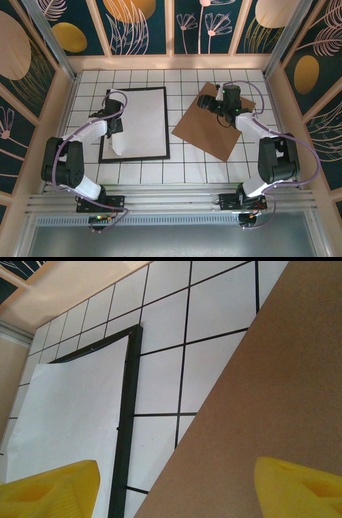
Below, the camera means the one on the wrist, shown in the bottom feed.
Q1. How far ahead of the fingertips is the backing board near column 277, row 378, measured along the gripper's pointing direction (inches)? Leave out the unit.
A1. 5.0

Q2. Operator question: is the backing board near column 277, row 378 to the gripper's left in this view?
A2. No.

